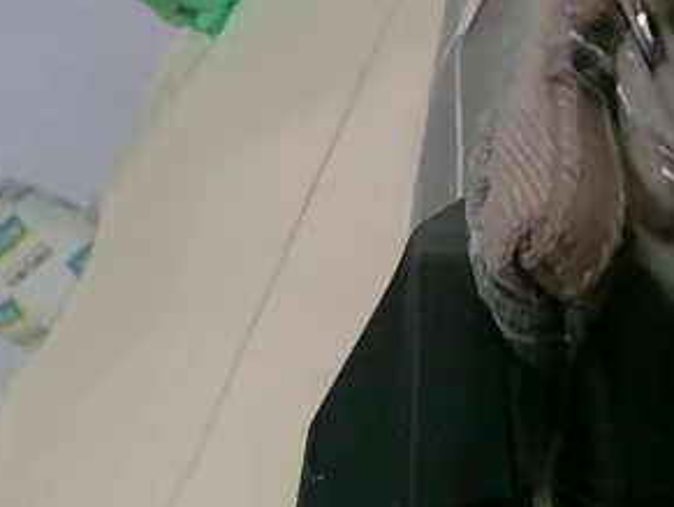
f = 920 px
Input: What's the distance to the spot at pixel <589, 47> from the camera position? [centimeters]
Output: about 6.8cm
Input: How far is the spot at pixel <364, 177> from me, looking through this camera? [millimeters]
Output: about 264mm
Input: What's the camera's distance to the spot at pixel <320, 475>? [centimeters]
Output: about 6.4cm
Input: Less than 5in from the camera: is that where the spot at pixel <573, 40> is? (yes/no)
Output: yes
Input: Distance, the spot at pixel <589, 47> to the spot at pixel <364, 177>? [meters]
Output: about 0.197m
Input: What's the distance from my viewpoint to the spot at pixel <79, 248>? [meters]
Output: about 0.545m
